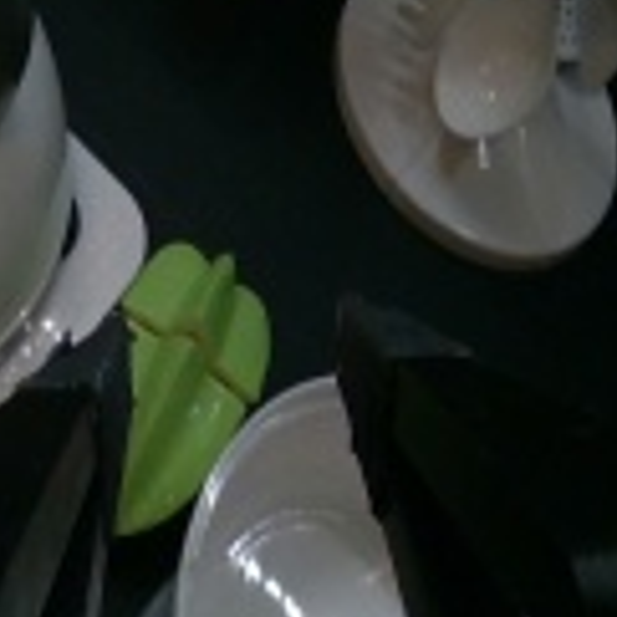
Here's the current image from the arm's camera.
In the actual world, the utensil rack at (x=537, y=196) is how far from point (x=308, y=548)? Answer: About 153 mm, straight-line.
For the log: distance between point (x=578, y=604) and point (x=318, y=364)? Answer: ~216 mm
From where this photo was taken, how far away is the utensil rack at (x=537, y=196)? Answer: It's about 344 mm away.
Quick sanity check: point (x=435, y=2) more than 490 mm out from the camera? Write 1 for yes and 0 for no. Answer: 0
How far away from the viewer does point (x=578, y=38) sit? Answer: It's about 346 mm away.
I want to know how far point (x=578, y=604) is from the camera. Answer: Close to 81 mm.
